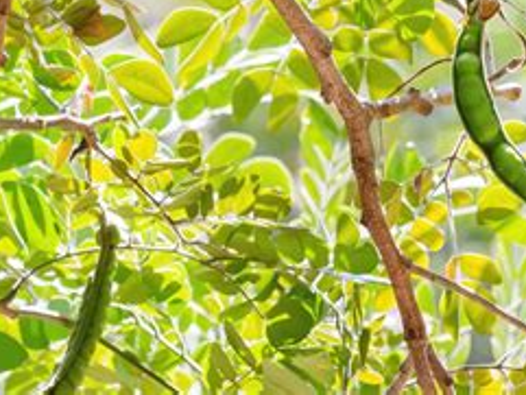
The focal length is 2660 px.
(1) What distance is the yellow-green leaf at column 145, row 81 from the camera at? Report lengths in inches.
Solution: 42.2 in
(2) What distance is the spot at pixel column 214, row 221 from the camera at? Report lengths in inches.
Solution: 42.2 in
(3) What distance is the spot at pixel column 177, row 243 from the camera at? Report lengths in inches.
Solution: 42.1 in
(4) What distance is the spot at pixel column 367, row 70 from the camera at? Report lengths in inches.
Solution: 44.4 in
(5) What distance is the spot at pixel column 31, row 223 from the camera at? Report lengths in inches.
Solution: 44.6 in
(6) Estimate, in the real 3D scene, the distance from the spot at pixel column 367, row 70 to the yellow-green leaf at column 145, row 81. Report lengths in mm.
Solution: 104 mm
